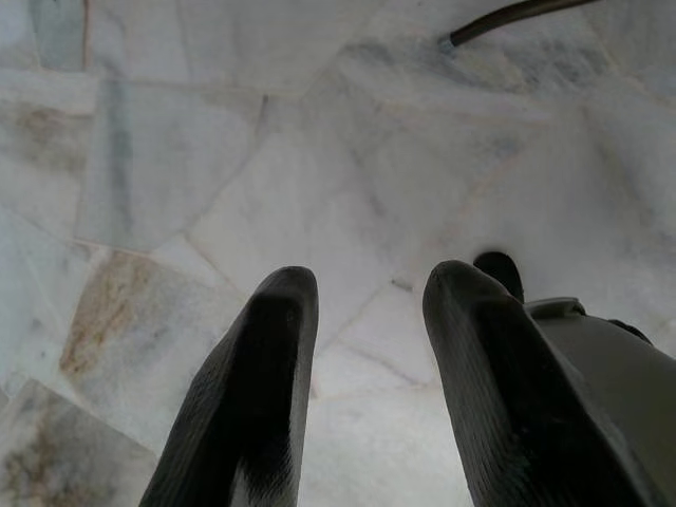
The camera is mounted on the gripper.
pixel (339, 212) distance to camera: 69.3 centimeters
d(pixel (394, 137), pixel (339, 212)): 14.6 centimeters
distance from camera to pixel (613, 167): 60.4 centimeters
